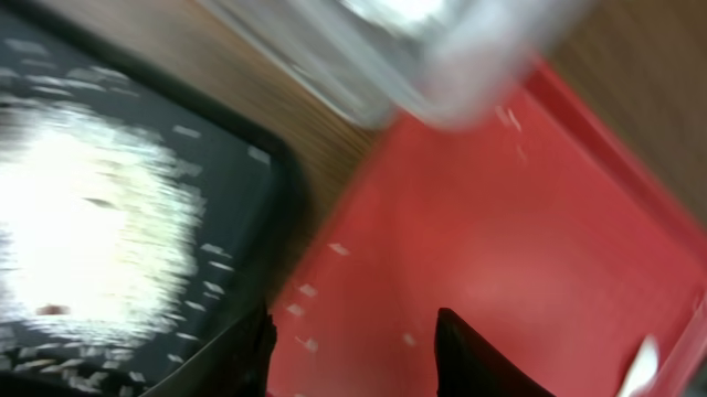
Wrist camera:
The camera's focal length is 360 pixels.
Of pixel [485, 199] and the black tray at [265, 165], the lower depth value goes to the black tray at [265, 165].
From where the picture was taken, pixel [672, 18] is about 29.3 cm away.
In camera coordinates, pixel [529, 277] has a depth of 28.7 cm.
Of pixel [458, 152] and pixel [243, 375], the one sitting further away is pixel [458, 152].
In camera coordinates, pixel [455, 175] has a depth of 25.0 cm.
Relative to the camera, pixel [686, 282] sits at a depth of 35.2 cm.
